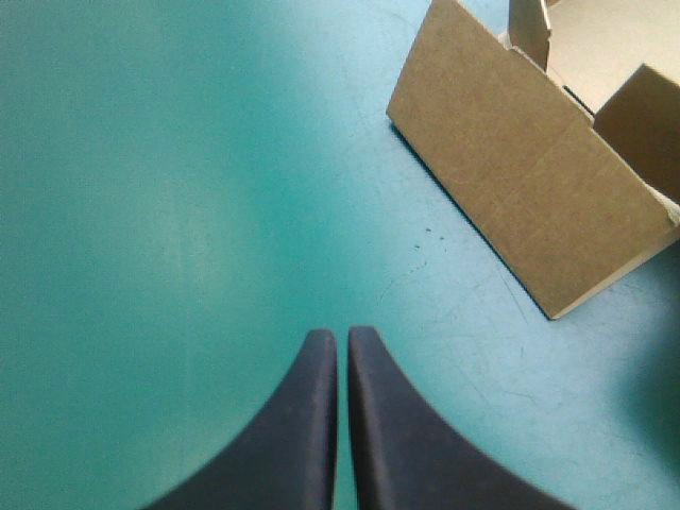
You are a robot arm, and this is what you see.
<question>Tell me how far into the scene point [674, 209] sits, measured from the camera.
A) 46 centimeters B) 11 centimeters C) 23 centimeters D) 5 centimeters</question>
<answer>C) 23 centimeters</answer>
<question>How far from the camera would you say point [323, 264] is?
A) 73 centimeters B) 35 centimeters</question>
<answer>B) 35 centimeters</answer>
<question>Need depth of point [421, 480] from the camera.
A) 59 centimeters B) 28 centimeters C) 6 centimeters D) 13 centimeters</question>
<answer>C) 6 centimeters</answer>
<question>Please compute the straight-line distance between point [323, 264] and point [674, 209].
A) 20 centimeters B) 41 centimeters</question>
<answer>A) 20 centimeters</answer>
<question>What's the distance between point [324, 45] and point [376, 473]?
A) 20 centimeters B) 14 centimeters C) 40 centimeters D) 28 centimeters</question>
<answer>C) 40 centimeters</answer>
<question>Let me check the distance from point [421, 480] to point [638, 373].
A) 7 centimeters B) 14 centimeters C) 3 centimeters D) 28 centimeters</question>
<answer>D) 28 centimeters</answer>
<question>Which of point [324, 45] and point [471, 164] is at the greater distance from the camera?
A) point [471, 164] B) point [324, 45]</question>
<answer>B) point [324, 45]</answer>
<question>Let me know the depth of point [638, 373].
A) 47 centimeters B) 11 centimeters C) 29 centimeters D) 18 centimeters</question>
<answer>C) 29 centimeters</answer>
